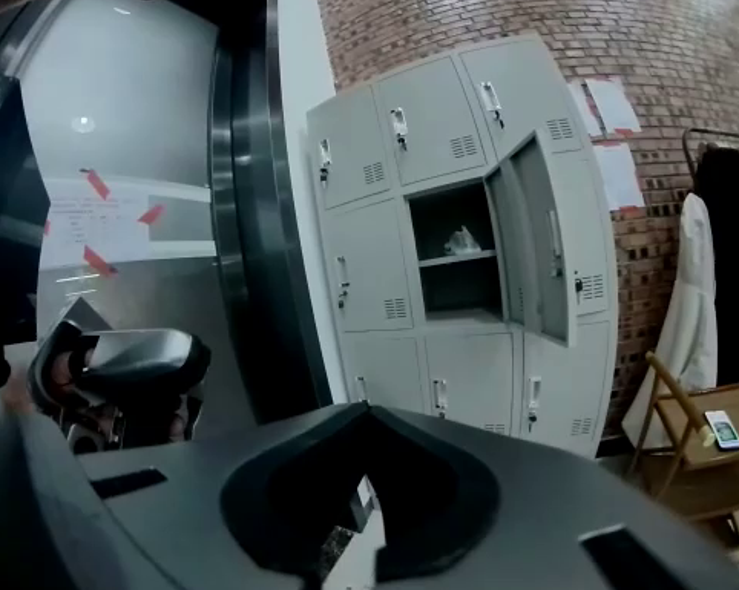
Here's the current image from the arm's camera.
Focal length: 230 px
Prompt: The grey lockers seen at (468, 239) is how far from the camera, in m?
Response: around 0.704 m

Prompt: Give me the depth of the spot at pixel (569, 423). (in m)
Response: around 0.546 m

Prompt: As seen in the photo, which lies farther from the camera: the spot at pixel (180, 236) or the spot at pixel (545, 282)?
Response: the spot at pixel (180, 236)

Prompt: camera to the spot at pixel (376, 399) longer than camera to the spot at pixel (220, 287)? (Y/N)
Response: Y

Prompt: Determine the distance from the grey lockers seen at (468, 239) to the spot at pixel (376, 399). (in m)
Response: around 0.663 m

